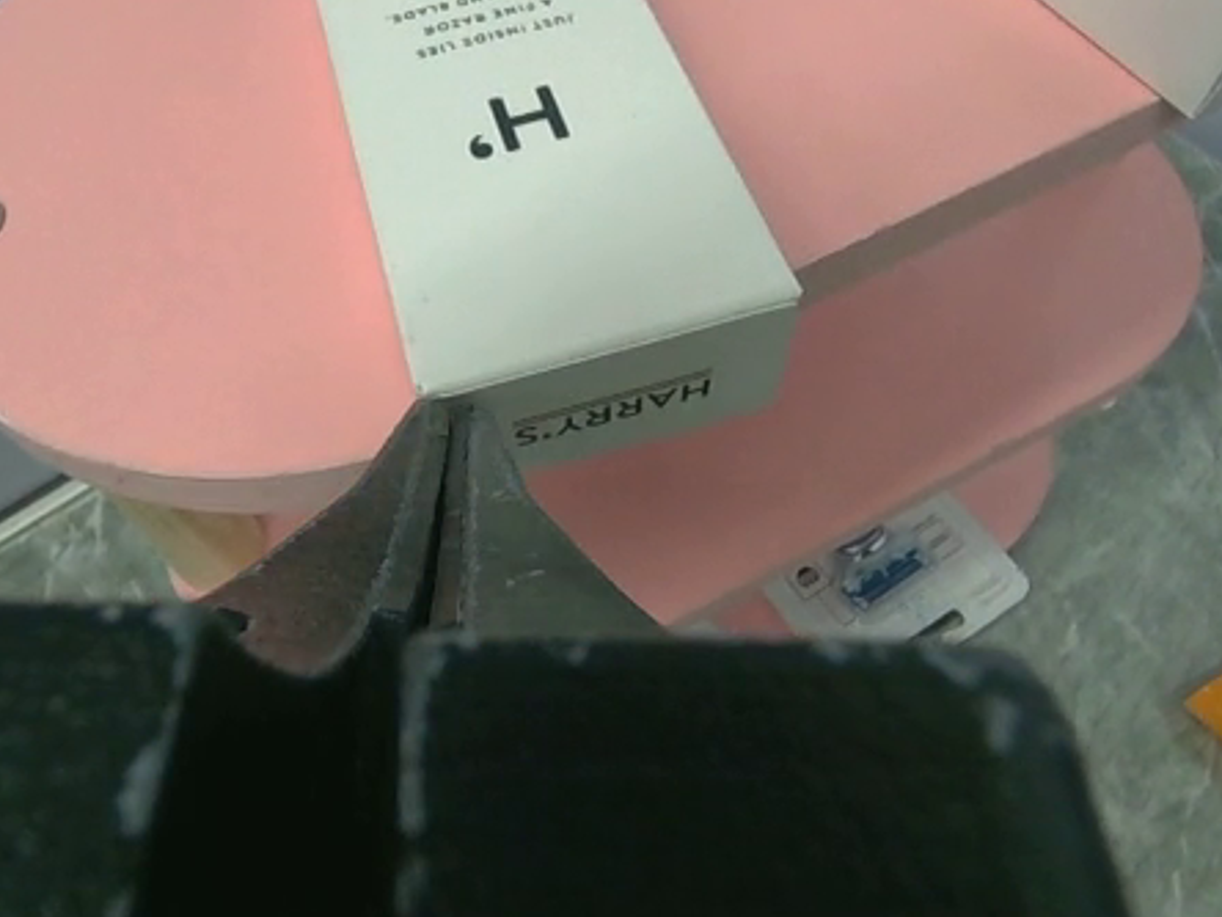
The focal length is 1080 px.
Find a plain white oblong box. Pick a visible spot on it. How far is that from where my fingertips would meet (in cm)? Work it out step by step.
Where the fingertips would meet: at (457, 430), depth ≈ 14.9 cm
Plain white oblong box: at (593, 282), depth ≈ 16.6 cm
Ahead = object depth - fingertip depth = 16.6 - 14.9 = 1.7 cm
Right of the fingertips ≈ 2.0 cm
Down from the fingertips ≈ -2.1 cm
Straight-line distance = sqrt(ahead^2 + right^2 + down^2) = sqrt(1.7^2 + 2.0^2 + (-2.1)^2) = 3.4 cm
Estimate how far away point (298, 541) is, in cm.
9.5
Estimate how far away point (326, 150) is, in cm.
22.0
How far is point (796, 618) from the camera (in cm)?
48.6
